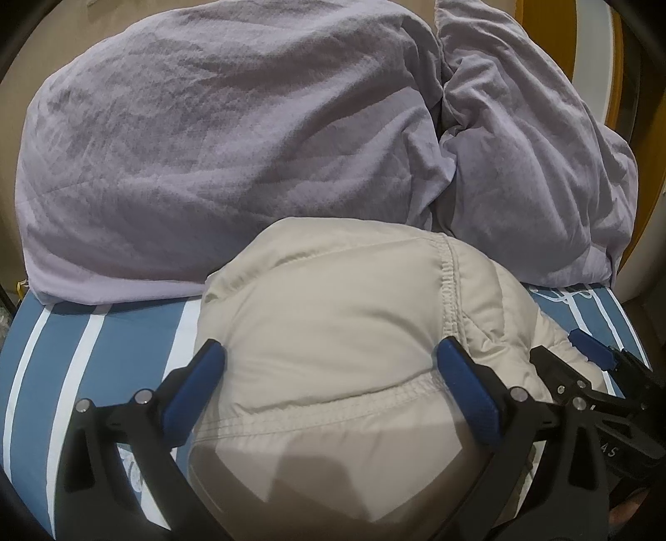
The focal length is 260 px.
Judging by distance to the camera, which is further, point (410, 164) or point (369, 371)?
point (410, 164)

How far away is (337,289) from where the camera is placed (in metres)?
0.11

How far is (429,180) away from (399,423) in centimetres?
22.6

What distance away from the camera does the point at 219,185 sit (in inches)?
6.84

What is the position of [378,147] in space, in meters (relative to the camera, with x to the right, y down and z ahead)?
(0.042, -0.112, 0.208)

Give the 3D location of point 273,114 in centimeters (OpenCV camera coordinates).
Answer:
(-4.5, -12.1, 16.6)

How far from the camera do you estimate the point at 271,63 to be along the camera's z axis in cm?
14.3

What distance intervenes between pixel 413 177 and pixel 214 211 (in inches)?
7.53

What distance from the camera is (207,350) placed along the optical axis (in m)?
0.10

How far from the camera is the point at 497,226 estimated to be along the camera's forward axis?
0.24m

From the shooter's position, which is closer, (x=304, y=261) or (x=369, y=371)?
(x=369, y=371)

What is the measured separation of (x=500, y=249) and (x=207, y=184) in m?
0.32

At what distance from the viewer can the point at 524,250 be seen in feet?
0.83

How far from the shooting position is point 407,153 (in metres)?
0.23

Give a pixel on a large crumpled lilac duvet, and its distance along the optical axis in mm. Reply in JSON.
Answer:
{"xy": [233, 137], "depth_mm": 166}

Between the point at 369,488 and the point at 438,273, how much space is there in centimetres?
10.6

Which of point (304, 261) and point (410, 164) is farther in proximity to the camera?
point (410, 164)

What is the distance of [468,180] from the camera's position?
0.24m
